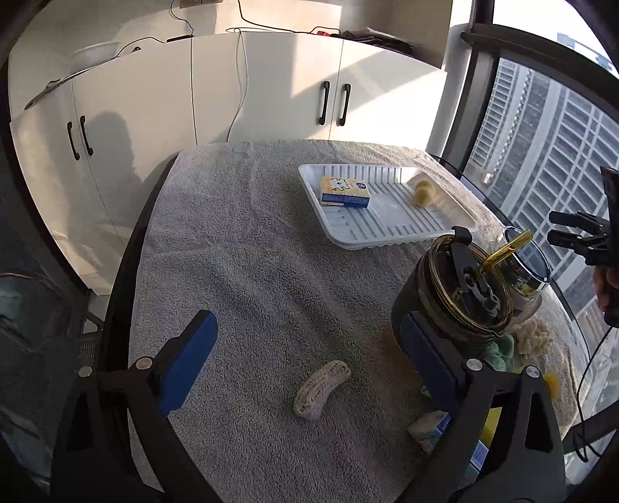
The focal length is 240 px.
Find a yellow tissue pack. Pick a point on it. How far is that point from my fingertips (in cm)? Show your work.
Where the fingertips would meet: pixel (306, 309), depth ≈ 13.1 cm
Yellow tissue pack: pixel (338, 191), depth ≈ 34.4 cm
Ahead = object depth − fingertip depth = 34.4 − 13.1 = 21.3 cm
Right of the fingertips ≈ 4.6 cm
Down from the fingertips ≈ -11.7 cm
Straight-line distance = √(ahead² + right² + down²) = √(21.3² + 4.6² + (-11.7)²) = 24.7 cm
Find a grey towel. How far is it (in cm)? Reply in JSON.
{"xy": [237, 243], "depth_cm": 28.7}
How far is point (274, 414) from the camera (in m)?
0.158
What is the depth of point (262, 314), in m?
0.219
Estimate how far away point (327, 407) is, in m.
0.167
